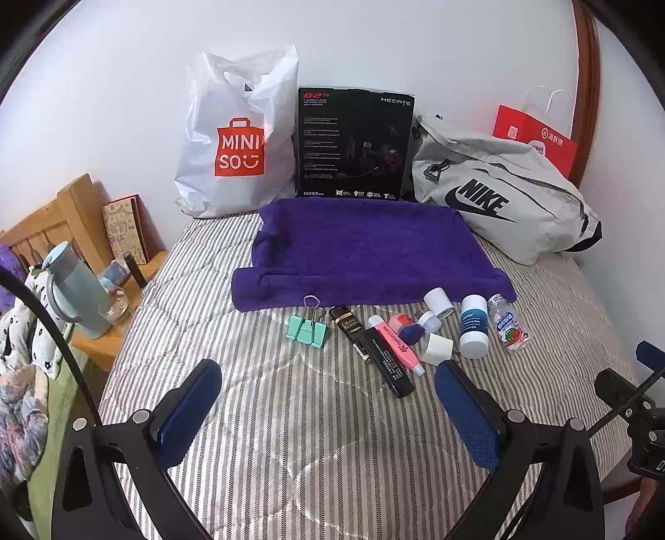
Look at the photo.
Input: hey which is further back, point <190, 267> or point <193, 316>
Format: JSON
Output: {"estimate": "point <190, 267>"}
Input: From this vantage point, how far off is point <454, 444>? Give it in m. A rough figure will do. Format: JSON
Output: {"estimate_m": 0.19}
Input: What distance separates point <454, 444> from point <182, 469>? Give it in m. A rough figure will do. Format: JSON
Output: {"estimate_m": 0.26}
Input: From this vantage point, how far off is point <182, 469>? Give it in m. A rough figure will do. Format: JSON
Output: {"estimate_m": 0.17}
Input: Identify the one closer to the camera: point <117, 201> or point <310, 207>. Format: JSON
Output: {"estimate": "point <310, 207>"}
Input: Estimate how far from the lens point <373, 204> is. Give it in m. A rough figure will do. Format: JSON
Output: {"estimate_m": 0.44}
